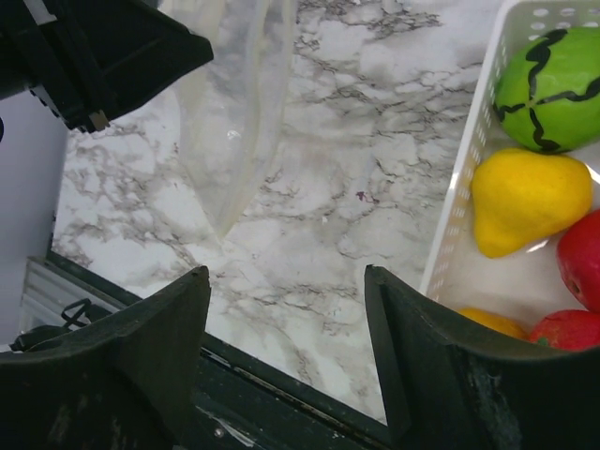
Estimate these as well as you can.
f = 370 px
- Which one's nearer, the spot at (420, 151) or the spot at (98, 307)? Answer in a sentence.
- The spot at (420, 151) is closer.
- What is the distance between the spot at (233, 363) and the spot at (420, 151), measured point to point? Answer in a sentence.
- The distance is about 32 centimetres.
- From where this photo was taken, how far away is the spot at (238, 221)? Tell me briefly.
- About 44 centimetres from the camera.
- farther from camera: the spot at (129, 304) or the spot at (233, 363)? Answer in a sentence.
- The more distant is the spot at (129, 304).
- I want to know how far the spot at (113, 410) is from the spot at (475, 123). Answer in a sentence.
- The distance is about 25 centimetres.
- How far away from the viewer does the spot at (113, 410) sit? Answer in a sentence.
- It's about 7 centimetres away.
- i need the depth for the spot at (475, 123)
Answer in a sentence.
- Its depth is about 24 centimetres.
- Distance of the spot at (129, 304) relative to the spot at (238, 221)? Answer in a sentence.
- They're about 23 centimetres apart.
